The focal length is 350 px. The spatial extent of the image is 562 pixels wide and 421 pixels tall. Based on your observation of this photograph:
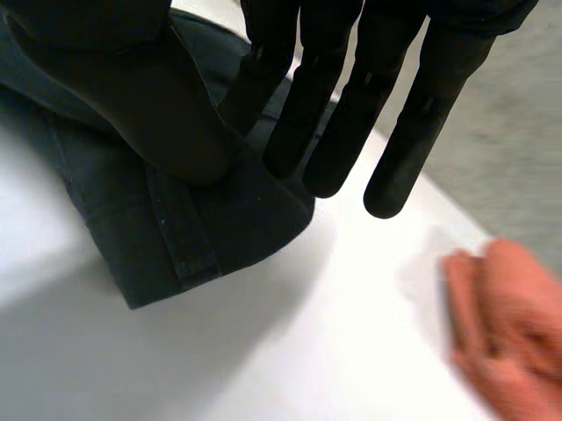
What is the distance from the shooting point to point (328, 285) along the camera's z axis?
8.97 inches

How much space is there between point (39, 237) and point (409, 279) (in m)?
0.268

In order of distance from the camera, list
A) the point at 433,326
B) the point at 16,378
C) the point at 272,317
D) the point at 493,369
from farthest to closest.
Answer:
the point at 433,326
the point at 493,369
the point at 272,317
the point at 16,378

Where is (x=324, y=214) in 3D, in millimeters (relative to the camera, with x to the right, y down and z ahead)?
(39, 6, 288)

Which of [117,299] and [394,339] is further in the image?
[394,339]

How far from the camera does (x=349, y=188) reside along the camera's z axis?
357mm

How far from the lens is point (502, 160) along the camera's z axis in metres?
0.553

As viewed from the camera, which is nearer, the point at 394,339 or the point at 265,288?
the point at 265,288

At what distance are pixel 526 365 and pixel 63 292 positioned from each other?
27.1 cm

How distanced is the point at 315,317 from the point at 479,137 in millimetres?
502

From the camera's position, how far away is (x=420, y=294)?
291 millimetres

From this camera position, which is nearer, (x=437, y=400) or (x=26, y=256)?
(x=26, y=256)

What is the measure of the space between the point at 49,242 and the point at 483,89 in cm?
60.5

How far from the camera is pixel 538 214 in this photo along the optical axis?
0.554 metres

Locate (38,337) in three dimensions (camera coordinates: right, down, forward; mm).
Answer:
(-81, 44, 115)

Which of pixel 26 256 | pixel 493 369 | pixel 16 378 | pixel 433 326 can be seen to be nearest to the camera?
pixel 16 378

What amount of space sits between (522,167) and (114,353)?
62.3cm

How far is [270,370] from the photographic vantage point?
6.30 inches

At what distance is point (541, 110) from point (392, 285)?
1.431ft

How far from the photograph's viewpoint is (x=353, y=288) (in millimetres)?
242

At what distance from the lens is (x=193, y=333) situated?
150 mm

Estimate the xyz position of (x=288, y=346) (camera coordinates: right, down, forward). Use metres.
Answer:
(0.005, 0.071, 0.176)

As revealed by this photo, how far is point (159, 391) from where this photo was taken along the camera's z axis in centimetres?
12.6
